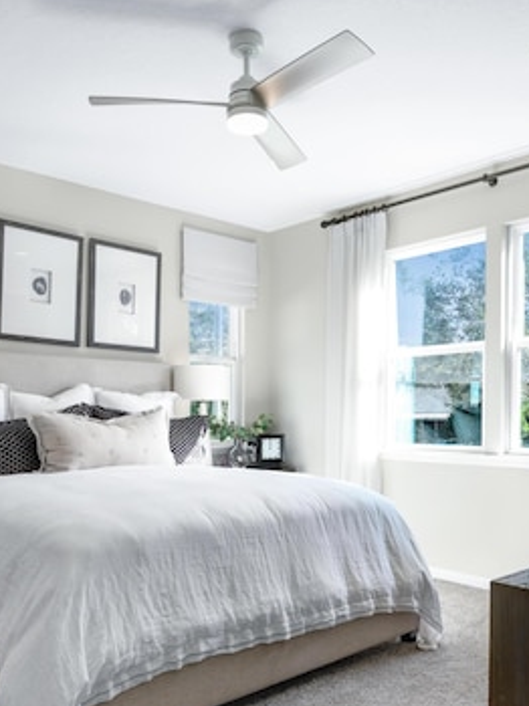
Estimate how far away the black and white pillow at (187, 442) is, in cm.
405.5
